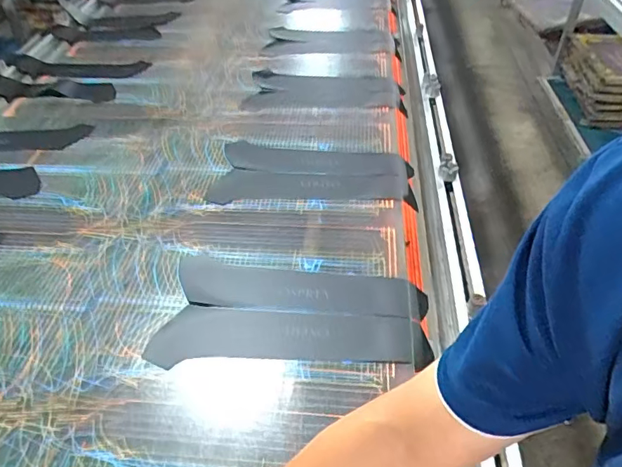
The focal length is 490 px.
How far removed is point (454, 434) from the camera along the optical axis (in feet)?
1.141

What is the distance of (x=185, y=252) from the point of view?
95.3 cm

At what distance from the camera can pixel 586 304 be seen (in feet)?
0.808

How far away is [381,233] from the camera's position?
94.6 cm

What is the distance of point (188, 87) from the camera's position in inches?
62.40

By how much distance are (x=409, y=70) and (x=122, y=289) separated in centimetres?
98.7

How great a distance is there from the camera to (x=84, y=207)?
110.4 centimetres

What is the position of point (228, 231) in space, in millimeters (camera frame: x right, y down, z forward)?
(-168, -4, 992)

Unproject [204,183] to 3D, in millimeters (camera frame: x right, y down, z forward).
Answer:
(-242, -115, 1115)

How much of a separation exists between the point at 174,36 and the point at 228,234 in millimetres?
1523

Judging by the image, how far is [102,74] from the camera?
6.056ft

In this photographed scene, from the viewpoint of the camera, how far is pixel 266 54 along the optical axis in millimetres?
1633

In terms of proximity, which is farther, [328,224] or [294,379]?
[328,224]

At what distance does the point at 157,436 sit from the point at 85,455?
0.097 m

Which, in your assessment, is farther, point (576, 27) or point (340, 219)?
point (576, 27)

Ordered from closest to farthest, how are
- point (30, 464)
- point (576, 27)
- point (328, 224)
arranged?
point (30, 464), point (328, 224), point (576, 27)

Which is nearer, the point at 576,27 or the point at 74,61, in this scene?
the point at 74,61

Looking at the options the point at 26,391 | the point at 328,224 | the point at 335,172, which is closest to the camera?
the point at 26,391

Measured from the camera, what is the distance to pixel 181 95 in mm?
1495

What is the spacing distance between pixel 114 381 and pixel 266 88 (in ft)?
3.161

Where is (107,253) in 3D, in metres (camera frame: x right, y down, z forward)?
(-0.403, 0.040, 0.971)

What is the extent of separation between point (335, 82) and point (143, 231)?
2.440 feet

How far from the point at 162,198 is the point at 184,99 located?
0.511 metres
